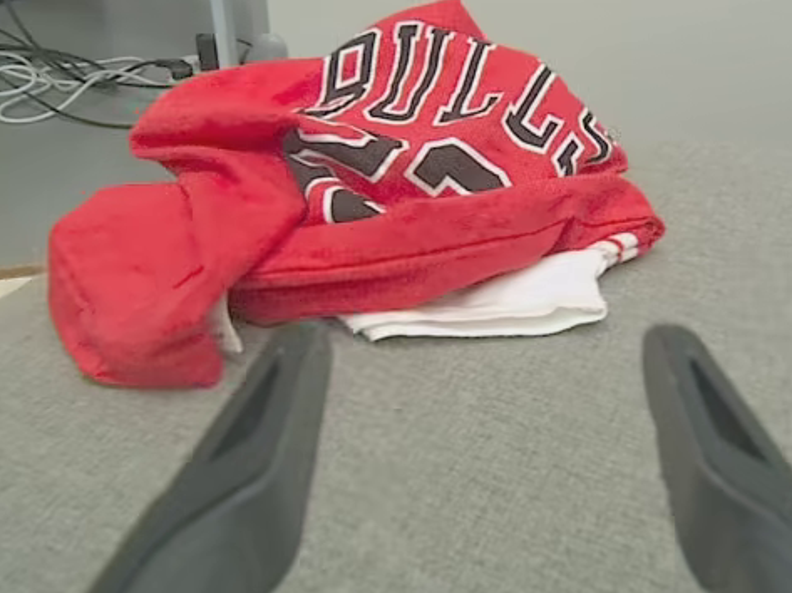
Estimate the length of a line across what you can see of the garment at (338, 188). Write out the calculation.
True span ≈ 21.9 cm
Edge pixels: (49, 278), (588, 111)
Apparent span = √((588 - 49)² + (278 - 111)²) = 564 px
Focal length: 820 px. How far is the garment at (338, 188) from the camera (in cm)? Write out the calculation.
Distance = focal length · true span / apparent span = 820 · 21.9 / 564 = 31.8 cm
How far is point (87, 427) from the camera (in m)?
0.255
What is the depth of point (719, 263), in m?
0.331
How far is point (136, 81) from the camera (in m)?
1.508
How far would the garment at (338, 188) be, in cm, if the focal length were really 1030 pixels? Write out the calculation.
Distance = focal length · true span / apparent span = 1030 · 21.9 / 564 = 40.0 cm
